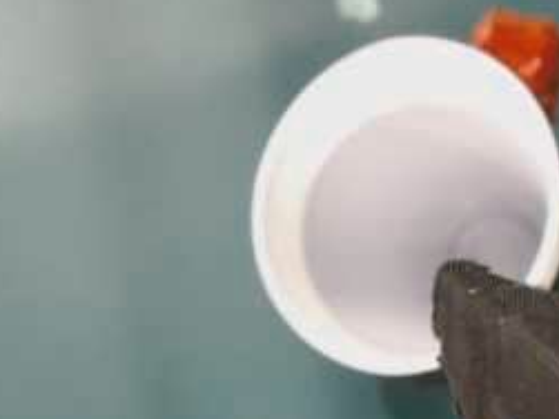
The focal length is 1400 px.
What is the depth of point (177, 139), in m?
0.446
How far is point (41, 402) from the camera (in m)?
0.438
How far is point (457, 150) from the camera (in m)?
0.383
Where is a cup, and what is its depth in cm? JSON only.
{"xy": [413, 206], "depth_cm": 39.6}
